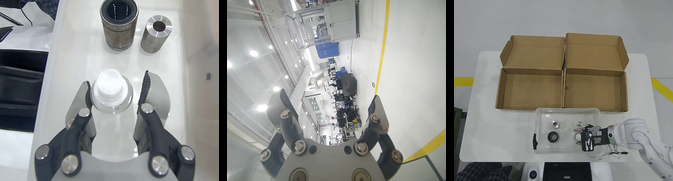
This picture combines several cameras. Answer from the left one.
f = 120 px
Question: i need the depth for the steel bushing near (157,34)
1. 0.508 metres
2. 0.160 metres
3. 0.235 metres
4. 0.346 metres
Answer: 2. 0.160 metres

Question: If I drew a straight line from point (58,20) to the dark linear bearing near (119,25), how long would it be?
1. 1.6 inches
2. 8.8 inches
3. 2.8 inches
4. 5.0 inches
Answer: 3. 2.8 inches

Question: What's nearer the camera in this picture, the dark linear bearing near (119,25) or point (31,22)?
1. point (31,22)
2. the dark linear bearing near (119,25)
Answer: 2. the dark linear bearing near (119,25)

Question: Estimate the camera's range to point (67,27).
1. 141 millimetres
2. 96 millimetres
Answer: 1. 141 millimetres

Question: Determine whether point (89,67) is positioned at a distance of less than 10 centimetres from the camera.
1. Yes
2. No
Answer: 2. No

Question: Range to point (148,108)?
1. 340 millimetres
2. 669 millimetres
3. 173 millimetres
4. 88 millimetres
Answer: 4. 88 millimetres

